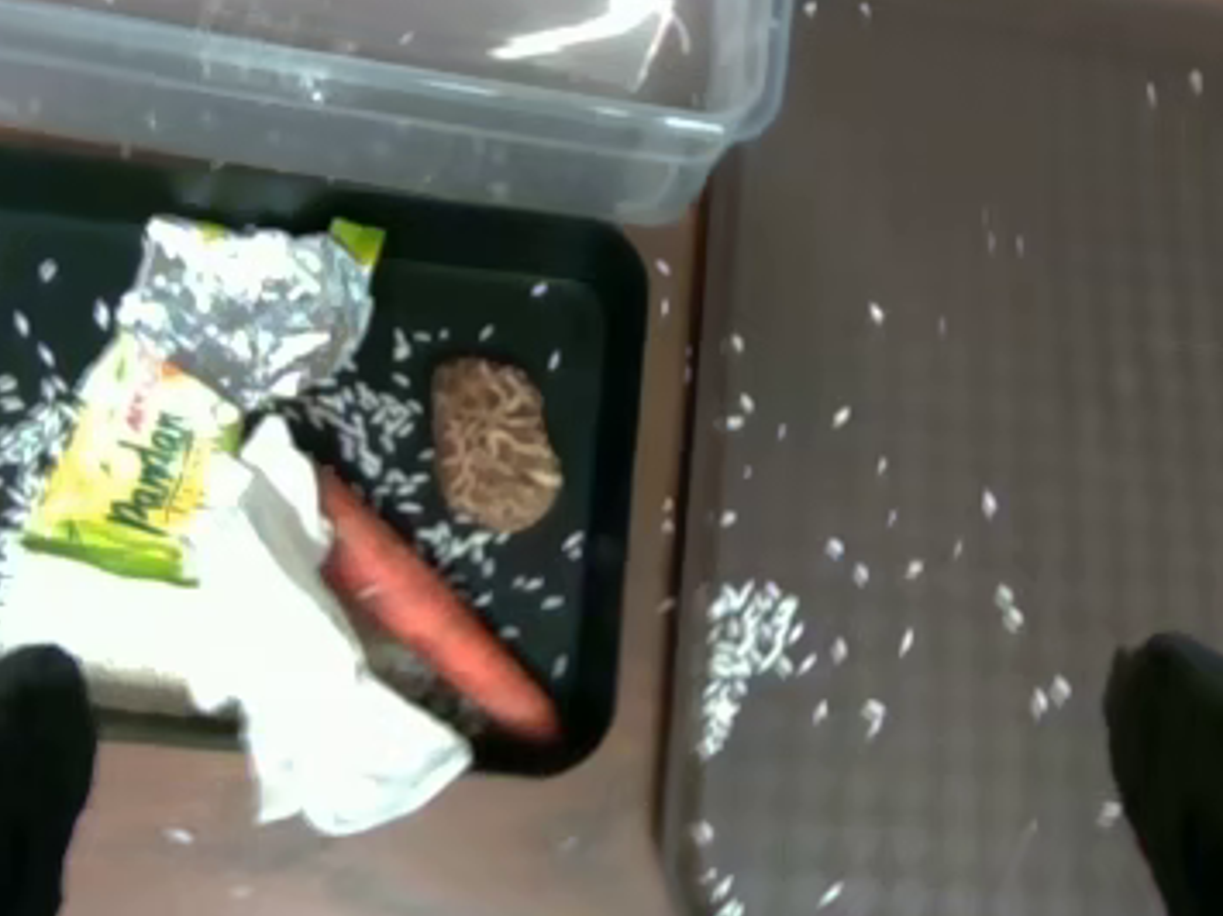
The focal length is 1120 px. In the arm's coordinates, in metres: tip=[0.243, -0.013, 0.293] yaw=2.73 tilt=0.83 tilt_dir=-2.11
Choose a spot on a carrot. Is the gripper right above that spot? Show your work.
Carrot: pixel (377, 573)
Where the gripper would land: (476, 719)
Gap right in the picture ≈ -0.034 m
Gap up in the picture ≈ 0.044 m
Picture right, in the arm's axes = (cos(yaw), sin(yaw)) = (cos(2.73), sin(2.73)) = (-0.916, 0.400)
Picture up, in the arm's axes = (-sin(yaw), cos(yaw)) = (-0.400, -0.916)
Move = gap right * picture right + gap up * picture up = -0.034 * (-0.916, 0.400) + 0.044 * (-0.400, -0.916) = (0.014, -0.054) m
Goal = tip + move = (0.243, -0.013) + (0.014, -0.054) = (0.257, -0.067) m
Distance to move = sqrt(0.014^2 + (-0.054)^2) = 0.056 m
Lined up (within 0.02 m)? 0.056 >= 0.02, so no
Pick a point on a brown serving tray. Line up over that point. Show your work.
Brown serving tray: pixel (1066, 215)
Where the gripper would land: (476, 719)
Gap right in the picture ≈ 0.236 m
Gap up in the picture ≈ 0.201 m
Picture right, in the arm's axes = (cos(yaw), sin(yaw)) = (cos(2.73), sin(2.73)) = (-0.916, 0.400)
Picture up, in the arm's axes = (-sin(yaw), cos(yaw)) = (-0.400, -0.916)
Move = gap right * picture right + gap up * picture up = 0.236 * (-0.916, 0.400) + 0.201 * (-0.400, -0.916) = (-0.297, -0.090) m
Goal = tip + move = (0.243, -0.013) + (-0.297, -0.090) = (-0.054, -0.103) m
Distance to move = sqrt((-0.297)^2 + (-0.090)^2) = 0.310 m
Lined up before the move (within 0.02 m)? 0.310 >= 0.02, so no
